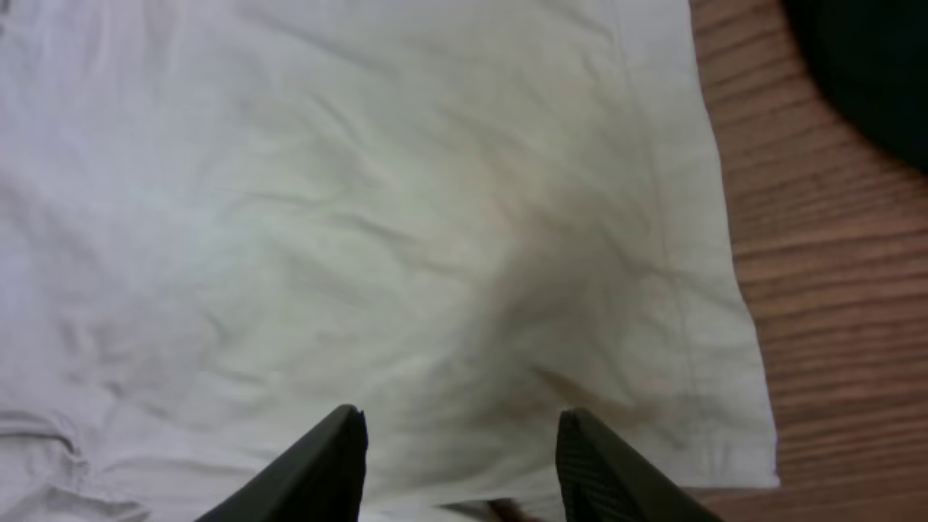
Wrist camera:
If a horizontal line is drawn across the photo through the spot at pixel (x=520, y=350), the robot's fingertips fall below it.
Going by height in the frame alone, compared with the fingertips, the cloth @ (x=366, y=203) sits higher.
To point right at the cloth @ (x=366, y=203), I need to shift 0.04 m to the left and 0.00 m up.
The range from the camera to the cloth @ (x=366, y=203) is 0.22 m.
